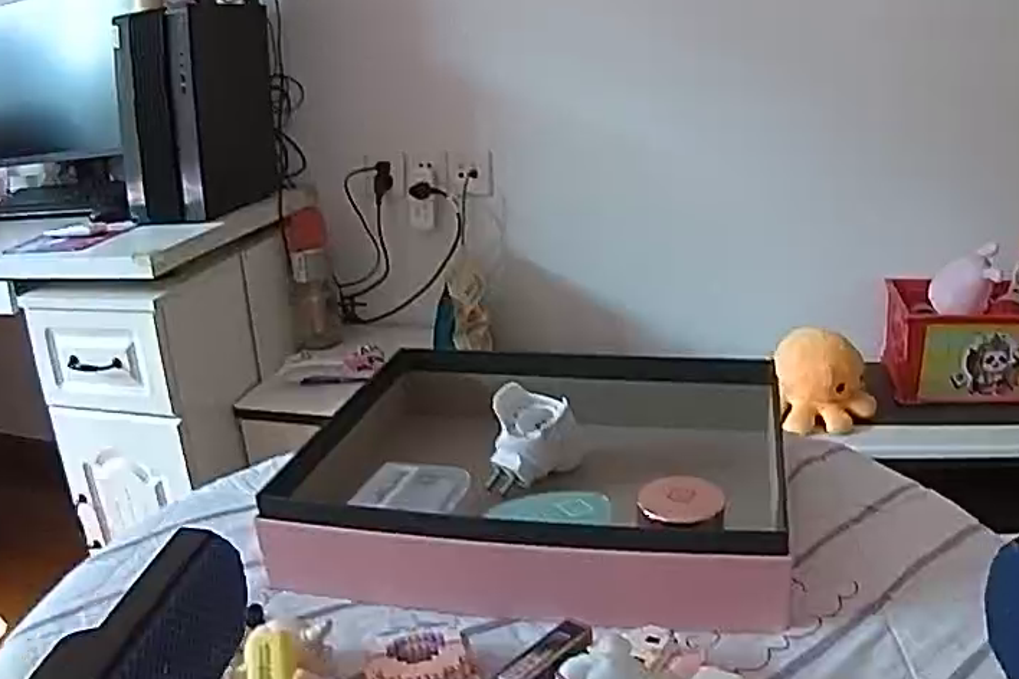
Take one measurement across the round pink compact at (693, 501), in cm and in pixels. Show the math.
Physical size ~ 4.5 cm
Opposite edges: (636, 501), (727, 501)
Size in the image = 727 - 636 = 91 px
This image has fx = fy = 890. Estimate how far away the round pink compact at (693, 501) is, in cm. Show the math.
Distance from the camera = focal length * physical size / size in the image = 890 * 4.5 / 91 = 44.0 cm
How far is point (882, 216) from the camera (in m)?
1.534
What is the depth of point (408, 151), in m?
1.615
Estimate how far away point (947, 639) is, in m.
0.384
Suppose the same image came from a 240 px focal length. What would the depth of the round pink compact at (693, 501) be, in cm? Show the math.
Distance from the camera = focal length * physical size / size in the image = 240 * 4.5 / 91 = 11.9 cm
